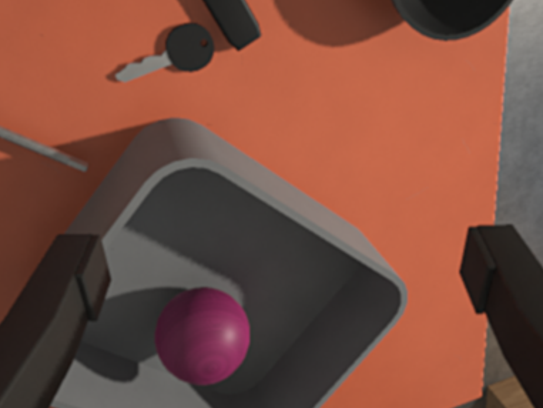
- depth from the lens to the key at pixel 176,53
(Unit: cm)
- 28.3cm.
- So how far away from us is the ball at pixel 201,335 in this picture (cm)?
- 31.1cm.
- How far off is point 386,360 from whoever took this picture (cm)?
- 44.9cm.
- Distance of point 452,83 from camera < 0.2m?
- No.
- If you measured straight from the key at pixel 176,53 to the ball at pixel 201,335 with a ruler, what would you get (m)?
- 0.153m.
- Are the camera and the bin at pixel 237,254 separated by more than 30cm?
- Yes.
